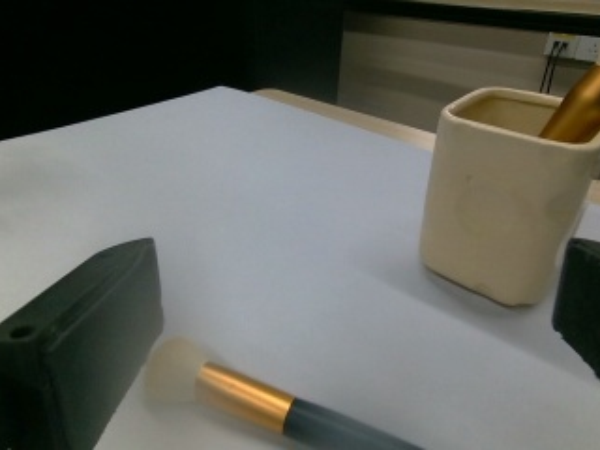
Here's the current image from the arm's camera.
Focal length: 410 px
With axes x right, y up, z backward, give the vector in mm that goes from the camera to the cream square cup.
(96, 24, -205)
